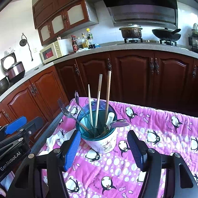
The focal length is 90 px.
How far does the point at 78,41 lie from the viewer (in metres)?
1.123

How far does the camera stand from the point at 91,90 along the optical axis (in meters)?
1.140

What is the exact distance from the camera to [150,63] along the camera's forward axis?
68.1cm

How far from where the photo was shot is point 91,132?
0.913ft

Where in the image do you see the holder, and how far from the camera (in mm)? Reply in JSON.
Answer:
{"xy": [101, 137], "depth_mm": 214}

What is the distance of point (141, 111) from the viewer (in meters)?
0.332

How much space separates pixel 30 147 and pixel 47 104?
2.015 ft

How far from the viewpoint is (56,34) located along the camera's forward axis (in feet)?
3.633

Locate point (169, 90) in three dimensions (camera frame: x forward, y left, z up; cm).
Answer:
(71.1, -67.5, 10.4)

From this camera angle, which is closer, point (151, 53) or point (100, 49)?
point (151, 53)

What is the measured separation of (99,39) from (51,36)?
78.3 centimetres

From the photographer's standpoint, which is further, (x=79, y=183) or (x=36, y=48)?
(x=36, y=48)

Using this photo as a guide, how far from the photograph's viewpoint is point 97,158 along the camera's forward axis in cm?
26.1

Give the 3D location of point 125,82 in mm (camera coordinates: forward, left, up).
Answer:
(897, -256, 165)

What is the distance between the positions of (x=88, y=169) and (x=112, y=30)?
58.50 inches

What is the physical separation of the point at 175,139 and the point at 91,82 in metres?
0.972

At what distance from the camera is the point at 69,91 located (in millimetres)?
1308

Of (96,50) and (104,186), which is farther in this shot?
(96,50)
